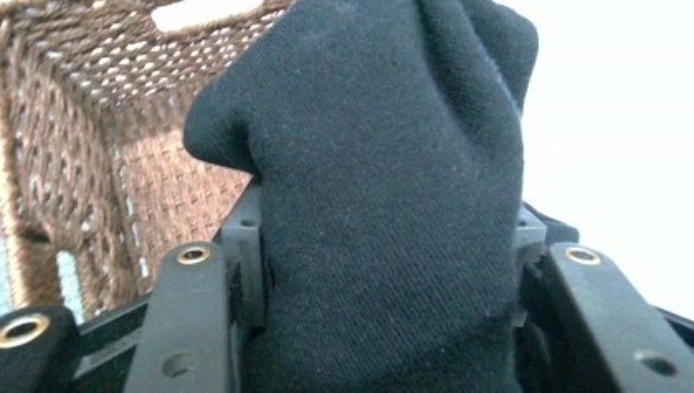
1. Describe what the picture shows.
A gripper holds a piece of dark fabric in front of a brown woven basket, with a plain white surface on the right.
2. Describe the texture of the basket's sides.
The basket's sides have a woven texture with small gaps between the brown strands.
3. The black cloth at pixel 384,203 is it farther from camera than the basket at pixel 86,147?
no
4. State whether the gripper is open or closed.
Partly open, gripping dark fabric
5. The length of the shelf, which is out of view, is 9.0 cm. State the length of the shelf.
The shelf is 9.0 cm long.
